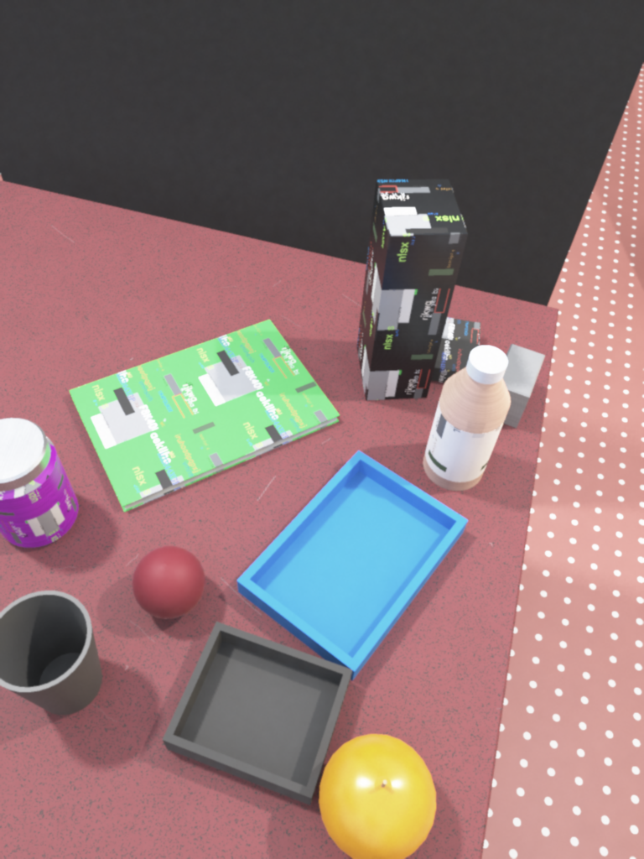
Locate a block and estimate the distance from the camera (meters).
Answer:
(520, 380), 0.679 meters

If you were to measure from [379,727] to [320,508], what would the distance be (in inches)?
7.40

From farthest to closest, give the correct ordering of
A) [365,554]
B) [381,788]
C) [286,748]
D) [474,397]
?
[365,554], [474,397], [286,748], [381,788]

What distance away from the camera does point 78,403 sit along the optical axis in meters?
0.689

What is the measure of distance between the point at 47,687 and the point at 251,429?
302 mm

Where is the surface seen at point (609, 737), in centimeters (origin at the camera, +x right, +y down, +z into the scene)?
(48.3, 51.8, 118.9)

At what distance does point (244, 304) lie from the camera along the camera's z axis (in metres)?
0.799

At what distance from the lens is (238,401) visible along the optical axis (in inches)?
27.55

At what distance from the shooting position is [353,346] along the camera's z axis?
768 millimetres

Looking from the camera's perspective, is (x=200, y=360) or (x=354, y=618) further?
(x=200, y=360)

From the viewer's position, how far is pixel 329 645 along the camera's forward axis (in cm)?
54.1

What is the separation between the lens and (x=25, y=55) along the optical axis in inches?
38.08

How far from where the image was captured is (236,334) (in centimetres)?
75.6

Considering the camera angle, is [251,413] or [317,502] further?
[251,413]

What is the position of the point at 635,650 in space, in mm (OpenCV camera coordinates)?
(569, 401, 1284)

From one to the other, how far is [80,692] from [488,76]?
758 mm

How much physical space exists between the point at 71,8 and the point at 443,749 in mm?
947

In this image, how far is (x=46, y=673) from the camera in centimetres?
53.7

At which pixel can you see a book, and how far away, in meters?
[199, 412], 0.689 meters
